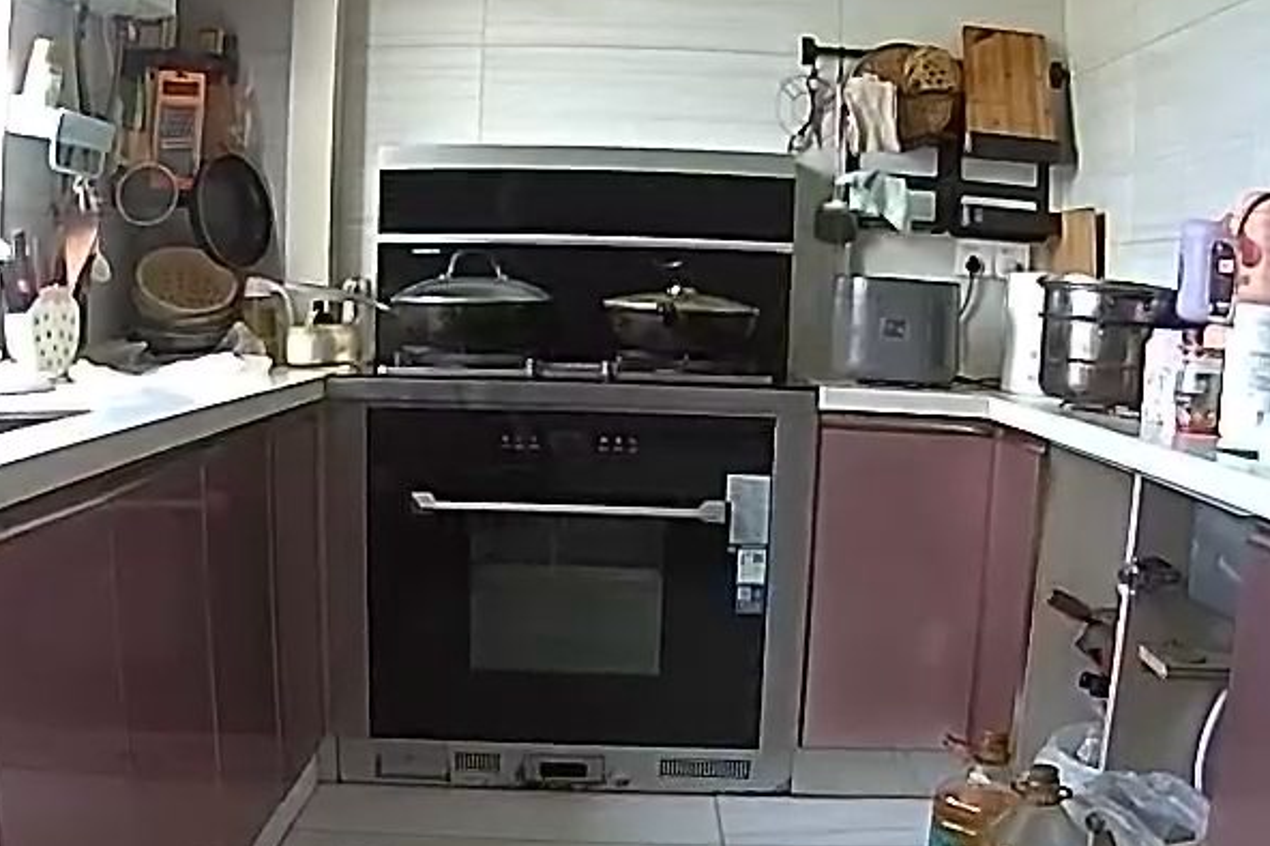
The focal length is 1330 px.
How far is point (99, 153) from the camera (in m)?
2.359
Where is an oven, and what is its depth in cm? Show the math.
Pixel: (586, 557)
Endpoints: (362, 575), (806, 590)
Size in the image = √((806 - 362)² + (590 - 575)²) = 444 px
Actual size ≈ 84.0 cm
Depth = focal length × actual size / size in the image = 1330 × 84.0 / 444 = 251.6 cm
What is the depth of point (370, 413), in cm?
240.1
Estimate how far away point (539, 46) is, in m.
2.779
